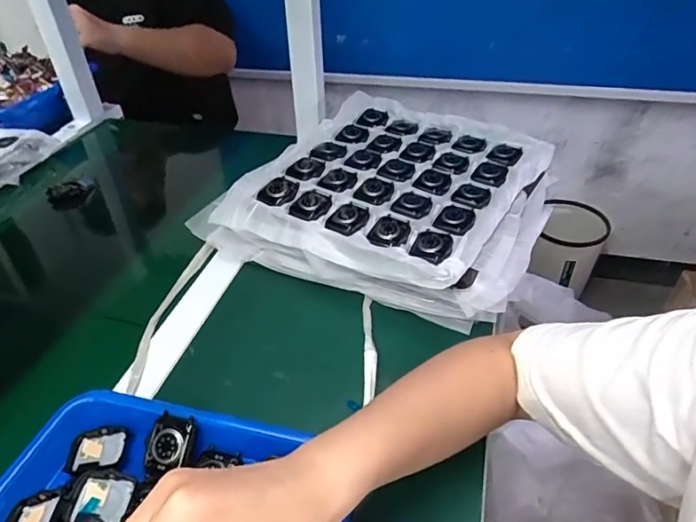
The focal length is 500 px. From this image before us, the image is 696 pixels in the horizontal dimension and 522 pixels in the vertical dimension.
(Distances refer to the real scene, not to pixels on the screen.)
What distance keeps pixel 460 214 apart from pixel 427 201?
0.131 ft

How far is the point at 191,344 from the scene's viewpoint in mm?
490

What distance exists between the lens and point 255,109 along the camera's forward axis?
130.5 centimetres

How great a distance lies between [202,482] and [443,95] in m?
0.954

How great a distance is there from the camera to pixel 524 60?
105.0 cm

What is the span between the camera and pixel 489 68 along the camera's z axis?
110.0 cm

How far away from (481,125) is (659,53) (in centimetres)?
70.1

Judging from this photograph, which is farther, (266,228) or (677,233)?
(677,233)

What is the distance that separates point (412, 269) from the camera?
47.5 cm

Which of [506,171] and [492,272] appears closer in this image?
[492,272]

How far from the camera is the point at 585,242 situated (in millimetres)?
1166

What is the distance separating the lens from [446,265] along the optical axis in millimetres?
464

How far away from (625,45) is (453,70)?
34.1 cm

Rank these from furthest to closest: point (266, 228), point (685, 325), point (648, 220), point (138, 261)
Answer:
point (648, 220) > point (138, 261) > point (266, 228) > point (685, 325)

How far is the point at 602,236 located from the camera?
1201 mm

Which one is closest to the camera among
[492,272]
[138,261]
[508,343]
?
[508,343]

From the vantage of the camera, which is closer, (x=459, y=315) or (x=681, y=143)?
(x=459, y=315)

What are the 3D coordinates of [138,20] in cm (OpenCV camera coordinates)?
(-42.1, -48.3, 101.3)

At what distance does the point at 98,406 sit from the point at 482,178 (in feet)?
1.442

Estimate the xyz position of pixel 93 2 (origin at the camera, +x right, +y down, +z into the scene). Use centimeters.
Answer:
(-54.3, -55.3, 107.5)

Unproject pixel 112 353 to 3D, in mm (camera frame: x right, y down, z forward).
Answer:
(-472, 186, 1008)

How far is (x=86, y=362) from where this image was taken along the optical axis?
3.285 ft

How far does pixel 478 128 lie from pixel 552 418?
0.387m
